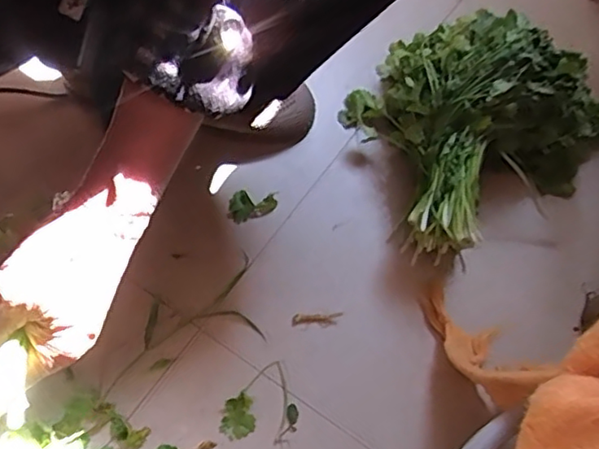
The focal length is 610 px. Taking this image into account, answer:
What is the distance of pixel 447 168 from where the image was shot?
50.4cm

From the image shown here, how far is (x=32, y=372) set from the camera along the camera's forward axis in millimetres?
290

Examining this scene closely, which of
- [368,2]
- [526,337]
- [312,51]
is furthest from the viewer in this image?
[526,337]

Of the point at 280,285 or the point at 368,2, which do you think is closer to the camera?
the point at 368,2

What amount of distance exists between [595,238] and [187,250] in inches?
13.97

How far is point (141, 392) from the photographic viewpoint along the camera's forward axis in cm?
44.9

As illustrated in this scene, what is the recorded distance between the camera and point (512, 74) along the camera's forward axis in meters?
0.512

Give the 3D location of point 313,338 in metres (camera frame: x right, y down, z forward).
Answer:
(0.011, 0.093, 0.489)

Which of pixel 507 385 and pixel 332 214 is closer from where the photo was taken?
pixel 507 385

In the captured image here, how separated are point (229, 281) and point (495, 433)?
0.236 m

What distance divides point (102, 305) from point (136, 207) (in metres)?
0.054

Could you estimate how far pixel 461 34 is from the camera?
0.547m

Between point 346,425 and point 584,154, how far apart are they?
1.089 feet

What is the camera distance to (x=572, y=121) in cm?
55.4

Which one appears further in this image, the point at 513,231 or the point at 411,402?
the point at 513,231

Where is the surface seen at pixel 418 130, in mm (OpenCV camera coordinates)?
(100, -78, 537)

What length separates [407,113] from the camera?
0.564 metres

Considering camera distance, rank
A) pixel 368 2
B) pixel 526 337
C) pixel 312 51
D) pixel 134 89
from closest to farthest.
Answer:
pixel 134 89 < pixel 368 2 < pixel 312 51 < pixel 526 337

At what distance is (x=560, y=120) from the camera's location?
552 millimetres

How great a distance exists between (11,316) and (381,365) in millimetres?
295

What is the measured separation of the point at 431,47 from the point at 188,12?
1.190 feet

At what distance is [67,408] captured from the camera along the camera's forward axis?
43.9 cm

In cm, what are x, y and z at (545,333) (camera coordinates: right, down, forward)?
(20.7, 9.3, 53.0)
